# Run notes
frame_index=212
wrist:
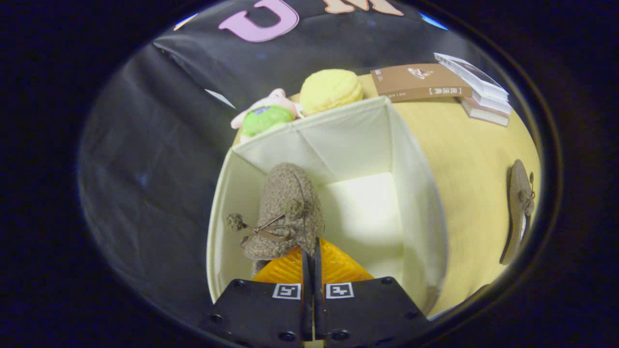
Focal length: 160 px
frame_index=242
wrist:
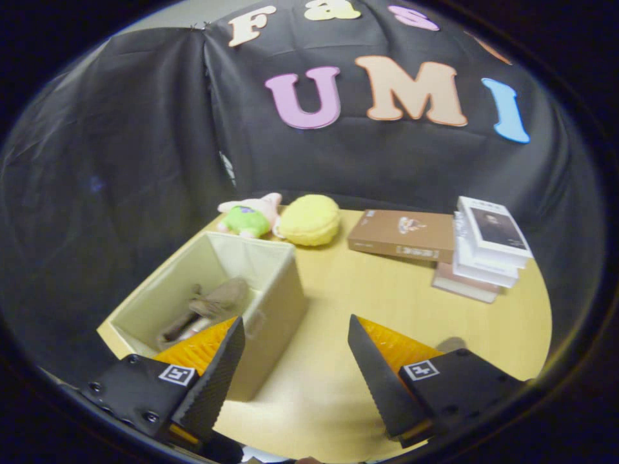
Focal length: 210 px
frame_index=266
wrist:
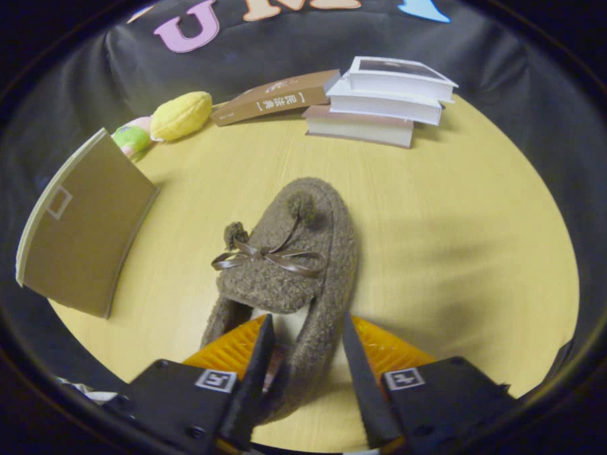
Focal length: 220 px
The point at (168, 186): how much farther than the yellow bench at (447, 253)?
16.2 cm farther.
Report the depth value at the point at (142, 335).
Close to 19.2 cm.
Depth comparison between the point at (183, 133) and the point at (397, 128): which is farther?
Looks like the point at (183, 133).
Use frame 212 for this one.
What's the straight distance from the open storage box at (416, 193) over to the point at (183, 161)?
Somewhere around 72.8 cm.
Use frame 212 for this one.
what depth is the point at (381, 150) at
The depth is 18.6 cm.
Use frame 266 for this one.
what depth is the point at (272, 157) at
Estimated at 30.8 cm.
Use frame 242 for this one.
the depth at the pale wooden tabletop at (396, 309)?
Approximately 36.2 cm.
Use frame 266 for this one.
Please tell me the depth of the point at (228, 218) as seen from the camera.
The camera is 25.5 cm from the point at (228, 218).
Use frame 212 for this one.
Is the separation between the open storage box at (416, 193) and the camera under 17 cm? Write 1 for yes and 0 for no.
1
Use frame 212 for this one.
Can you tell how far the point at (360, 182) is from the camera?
The camera is 25.9 cm from the point at (360, 182).
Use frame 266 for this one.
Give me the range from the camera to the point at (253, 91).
The point at (253, 91) sits about 42.2 cm away.
